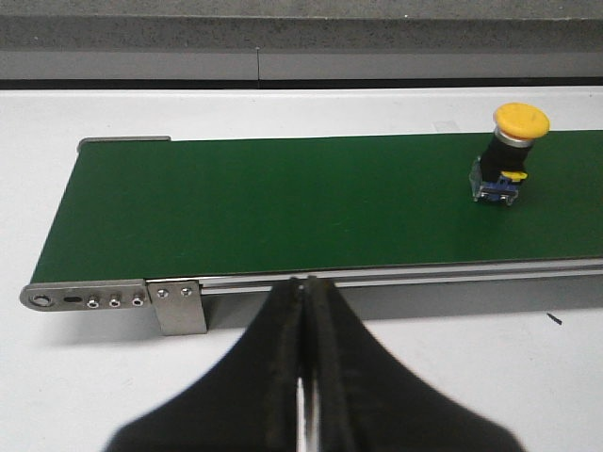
Comparing how far the spot at <159, 306> and the spot at <497, 57> are from the camera, the nearer is the spot at <159, 306>.
When the spot at <327, 104> and the spot at <143, 186> are compared by distance to the camera, the closer is the spot at <143, 186>.
The distance between the lens and the spot at <486, 288> is 0.398 m.
The range from the camera to the spot at <379, 266> is 0.323 m.
